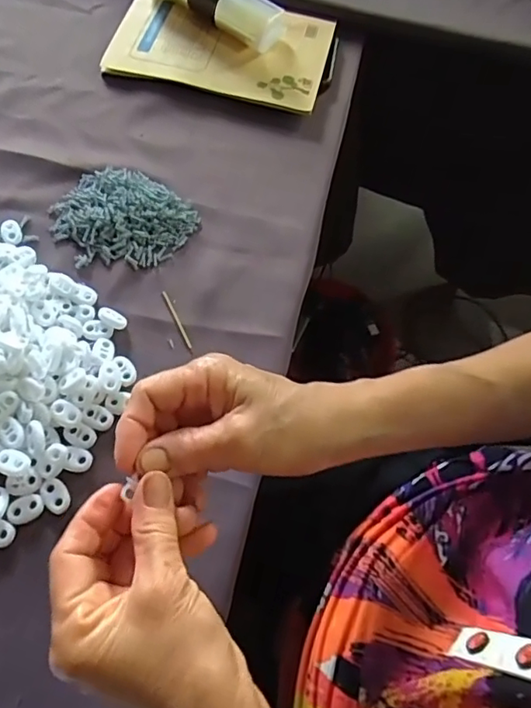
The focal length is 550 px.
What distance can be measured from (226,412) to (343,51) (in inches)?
17.63

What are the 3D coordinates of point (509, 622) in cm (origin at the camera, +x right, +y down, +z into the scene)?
(10.5, 11.6, 27.2)

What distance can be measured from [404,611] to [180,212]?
31.3 cm

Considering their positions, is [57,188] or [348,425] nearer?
[348,425]

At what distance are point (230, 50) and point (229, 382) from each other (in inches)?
15.30

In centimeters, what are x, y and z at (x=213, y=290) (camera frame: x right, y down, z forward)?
(-4.2, -5.1, 42.1)

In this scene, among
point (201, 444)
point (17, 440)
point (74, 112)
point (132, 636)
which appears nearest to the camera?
point (132, 636)

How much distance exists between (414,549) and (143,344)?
217mm

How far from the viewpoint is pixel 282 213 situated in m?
0.46

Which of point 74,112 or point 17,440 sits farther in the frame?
point 74,112

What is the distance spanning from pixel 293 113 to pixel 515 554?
38.8 cm

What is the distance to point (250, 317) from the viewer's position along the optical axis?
1.366 feet

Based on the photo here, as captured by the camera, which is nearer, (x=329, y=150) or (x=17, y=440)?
(x=17, y=440)

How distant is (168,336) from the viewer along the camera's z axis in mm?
401

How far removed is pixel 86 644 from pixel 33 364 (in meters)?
0.18

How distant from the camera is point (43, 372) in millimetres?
355

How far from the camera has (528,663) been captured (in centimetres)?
24.4

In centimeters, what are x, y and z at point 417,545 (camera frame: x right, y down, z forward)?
(8.5, 10.8, 34.6)

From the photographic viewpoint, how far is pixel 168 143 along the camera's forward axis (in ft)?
1.56

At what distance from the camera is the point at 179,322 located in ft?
1.33

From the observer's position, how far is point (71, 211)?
16.75 inches

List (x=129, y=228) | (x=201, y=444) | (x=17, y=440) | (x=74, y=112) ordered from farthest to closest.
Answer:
(x=74, y=112) > (x=129, y=228) > (x=17, y=440) > (x=201, y=444)

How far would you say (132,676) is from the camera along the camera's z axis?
0.23 m
